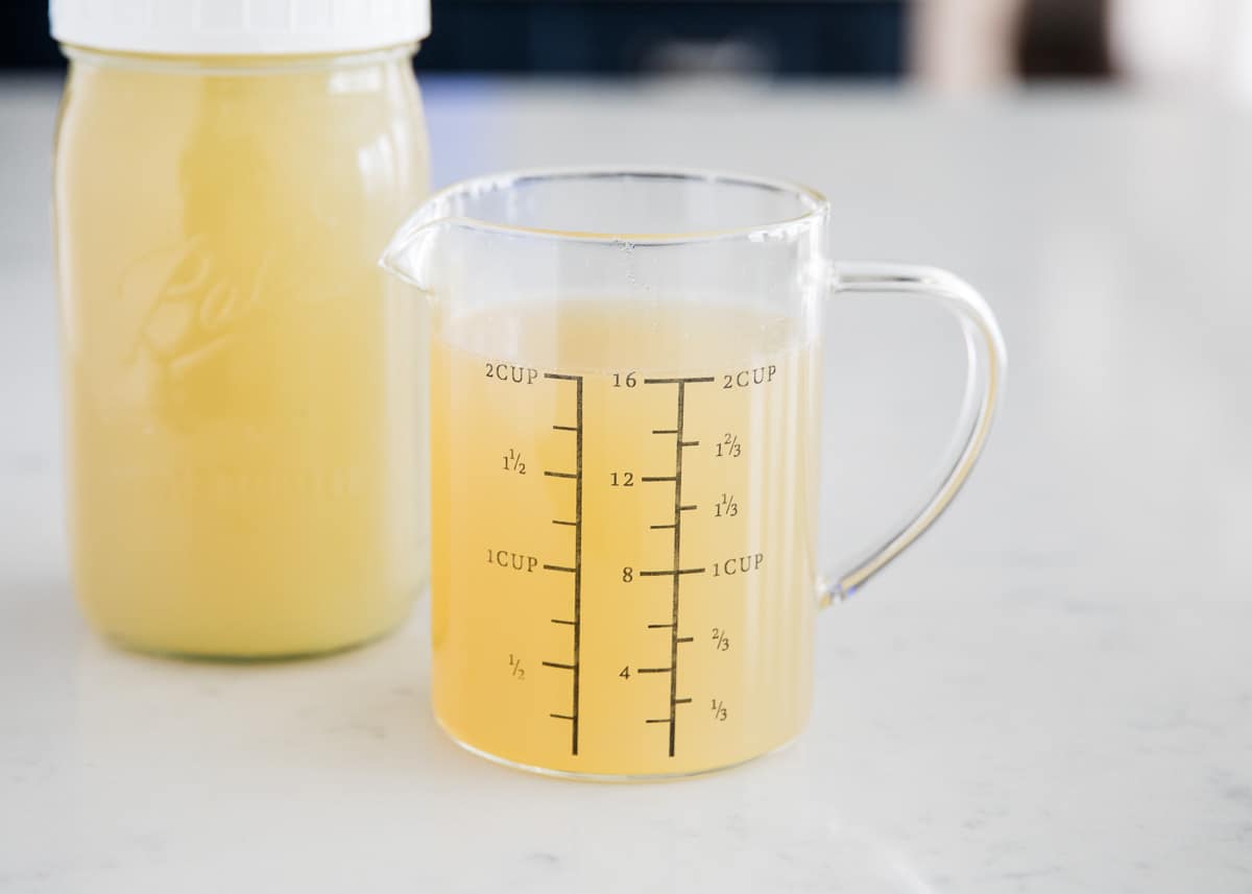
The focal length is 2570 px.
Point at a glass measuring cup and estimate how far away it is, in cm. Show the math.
Position in the image: (639, 461)
Opposite edges: (614, 776), (664, 170)
Size in the image = √((664 − 614)² + (776 − 170)²) = 608 px
True size ≈ 13.5 cm
Distance = focal length × true size / size in the image = 2570 × 13.5 / 608 = 57.1 cm
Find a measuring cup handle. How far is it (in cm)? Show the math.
Position in the image: (969, 413)
Opposite edges: (851, 594), (946, 273)
Size in the image = √((946 − 851)² + (594 − 273)²) = 335 px
True size ≈ 7.8 cm
Distance = focal length × true size / size in the image = 2570 × 7.8 / 335 = 59.8 cm
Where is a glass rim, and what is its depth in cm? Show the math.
Position in the image: (644, 173)
Opposite edges: (430, 199), (827, 207)
Size in the image = √((827 − 430)² + (207 − 199)²) = 397 px
True size ≈ 9.3 cm
Distance = focal length × true size / size in the image = 2570 × 9.3 / 397 = 60.2 cm
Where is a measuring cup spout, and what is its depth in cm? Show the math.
Position in the image: (414, 248)
Opposite edges: (402, 279), (431, 210)
Size in the image = √((431 − 402)² + (279 − 210)²) = 75 px
True size ≈ 1.7 cm
Distance = focal length × true size / size in the image = 2570 × 1.7 / 75 = 58.3 cm
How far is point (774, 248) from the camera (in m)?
0.569
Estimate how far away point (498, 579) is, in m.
0.575
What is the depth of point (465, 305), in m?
0.580
